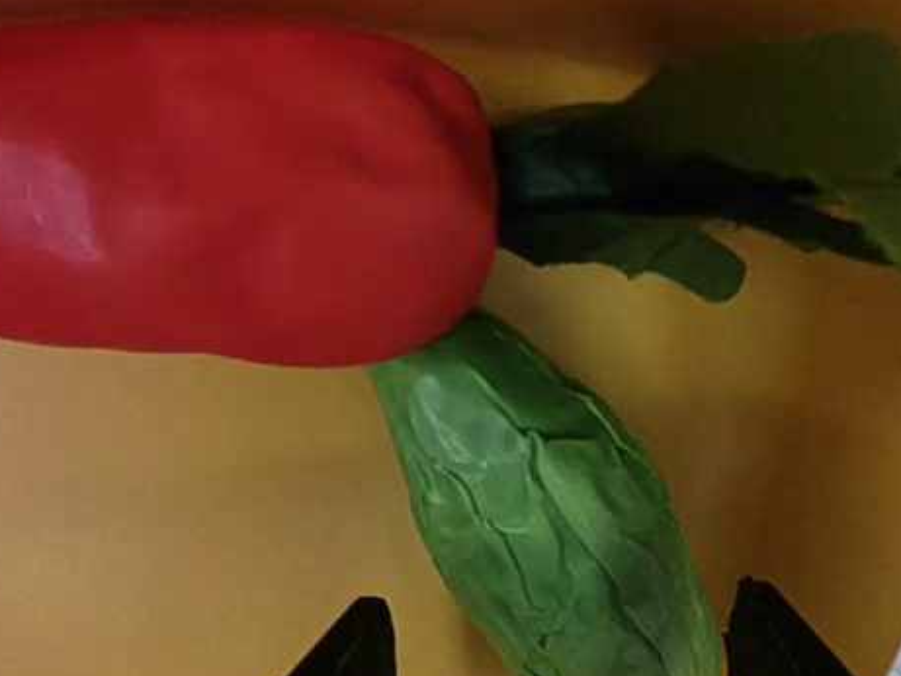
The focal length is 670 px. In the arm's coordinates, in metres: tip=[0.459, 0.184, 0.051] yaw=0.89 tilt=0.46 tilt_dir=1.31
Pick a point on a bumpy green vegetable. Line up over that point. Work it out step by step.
Bumpy green vegetable: at (546, 516)
Where the gripper would land: (556, 628)
Offset right in the picture ≈ 0.000 m
Offset up in the picture ≈ 0.019 m
Picture right, in the arm's axes = (cos(yaw), sin(yaw)) = (cos(0.89), sin(0.89)) = (0.629, 0.777)
Picture up, in the arm's axes = (-sin(yaw), cos(yaw)) = (-0.777, 0.629)
Move = offset right × picture right + offset up × picture up = 0.000 × (0.629, 0.777) + 0.019 × (-0.777, 0.629) = (-0.015, 0.012) m
New position = tip + move = (0.459, 0.184) + (-0.015, 0.012) = (0.444, 0.196) m
Distance to move = √((-0.015)² + 0.012²) = 0.019 m
Lined up before the move (within 0.02 m)? 0.019 < 0.02, so yes
